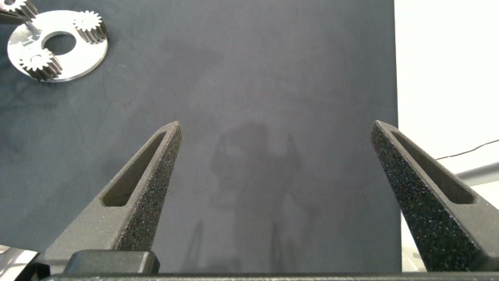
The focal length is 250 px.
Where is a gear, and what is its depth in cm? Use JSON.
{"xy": [89, 24], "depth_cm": 38.8}
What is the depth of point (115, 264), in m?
0.060
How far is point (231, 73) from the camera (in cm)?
42.9
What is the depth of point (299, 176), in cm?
37.6
